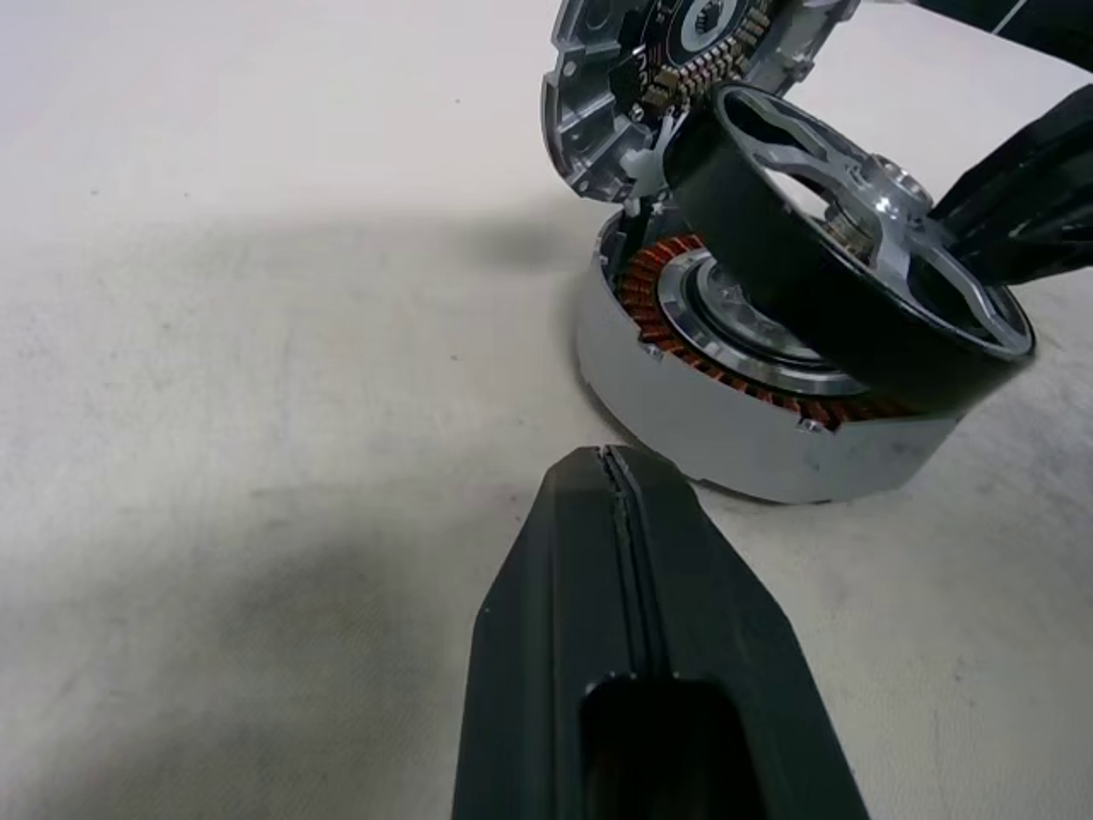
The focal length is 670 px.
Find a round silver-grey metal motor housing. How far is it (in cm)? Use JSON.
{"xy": [730, 439], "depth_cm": 13.3}
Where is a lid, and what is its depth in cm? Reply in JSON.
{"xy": [639, 60], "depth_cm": 14.2}
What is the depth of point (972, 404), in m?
0.123
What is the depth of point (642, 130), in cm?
15.9
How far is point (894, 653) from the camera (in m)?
0.123
